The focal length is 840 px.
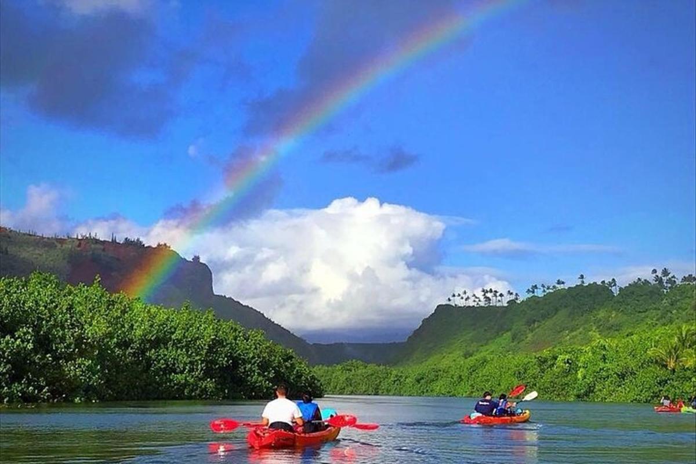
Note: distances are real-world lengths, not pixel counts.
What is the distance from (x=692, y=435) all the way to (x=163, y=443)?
27.0 metres

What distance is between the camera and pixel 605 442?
3706cm

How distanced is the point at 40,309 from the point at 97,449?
46186mm

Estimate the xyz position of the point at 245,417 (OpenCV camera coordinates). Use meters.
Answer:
(-6.85, 12.43, 55.97)

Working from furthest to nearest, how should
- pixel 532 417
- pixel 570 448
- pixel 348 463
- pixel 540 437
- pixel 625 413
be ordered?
1. pixel 625 413
2. pixel 532 417
3. pixel 540 437
4. pixel 570 448
5. pixel 348 463

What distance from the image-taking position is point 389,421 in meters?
55.9

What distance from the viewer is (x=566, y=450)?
32.6 metres

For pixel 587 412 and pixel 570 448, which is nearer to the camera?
pixel 570 448

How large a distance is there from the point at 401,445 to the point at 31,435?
14653 millimetres

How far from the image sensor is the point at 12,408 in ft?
189

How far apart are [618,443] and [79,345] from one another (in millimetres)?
51339

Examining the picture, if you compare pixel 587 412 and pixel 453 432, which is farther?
pixel 587 412

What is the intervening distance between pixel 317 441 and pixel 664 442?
16800 mm

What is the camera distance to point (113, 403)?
243 ft

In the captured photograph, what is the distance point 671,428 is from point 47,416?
119 ft

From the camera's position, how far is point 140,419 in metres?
48.8

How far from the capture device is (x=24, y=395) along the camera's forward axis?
65.1 m

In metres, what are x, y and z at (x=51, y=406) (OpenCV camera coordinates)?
(-22.07, 13.03, 62.38)

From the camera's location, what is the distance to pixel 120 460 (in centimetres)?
2402

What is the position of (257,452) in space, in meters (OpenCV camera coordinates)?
(-2.98, 7.22, 27.45)

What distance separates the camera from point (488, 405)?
47094 millimetres

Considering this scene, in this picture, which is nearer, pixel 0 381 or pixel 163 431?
pixel 163 431

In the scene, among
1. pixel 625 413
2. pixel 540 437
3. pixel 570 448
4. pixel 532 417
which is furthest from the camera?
pixel 625 413
